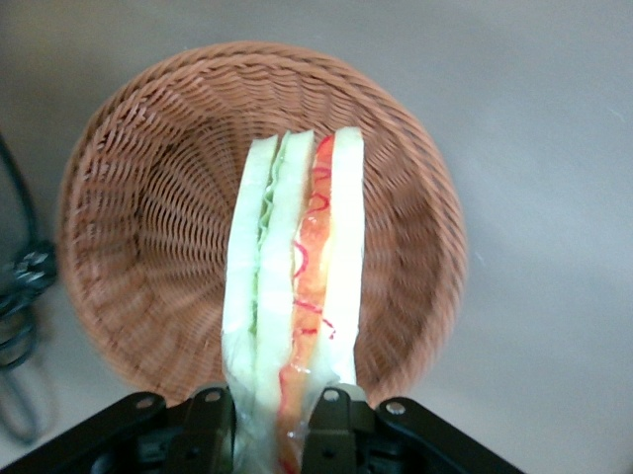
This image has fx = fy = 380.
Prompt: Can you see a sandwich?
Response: Yes.

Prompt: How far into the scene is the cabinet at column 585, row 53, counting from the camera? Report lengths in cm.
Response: Not in frame.

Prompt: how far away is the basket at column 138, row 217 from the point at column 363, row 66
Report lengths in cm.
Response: 21.5 cm.

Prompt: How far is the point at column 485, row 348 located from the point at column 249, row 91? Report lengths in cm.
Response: 28.0 cm.

